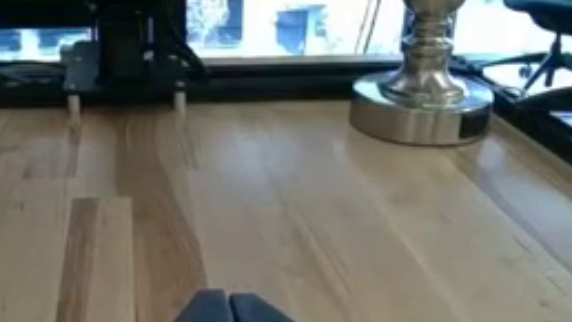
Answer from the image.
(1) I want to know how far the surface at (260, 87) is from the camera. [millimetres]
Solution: About 751 millimetres.
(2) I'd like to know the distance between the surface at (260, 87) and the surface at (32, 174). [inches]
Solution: About 11.0 inches.
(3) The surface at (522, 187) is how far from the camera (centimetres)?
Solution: About 58.3 centimetres.
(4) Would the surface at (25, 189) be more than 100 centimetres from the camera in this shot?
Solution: No.
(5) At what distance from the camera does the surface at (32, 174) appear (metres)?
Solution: About 0.547 metres.
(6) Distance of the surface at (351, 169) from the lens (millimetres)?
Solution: About 595 millimetres.
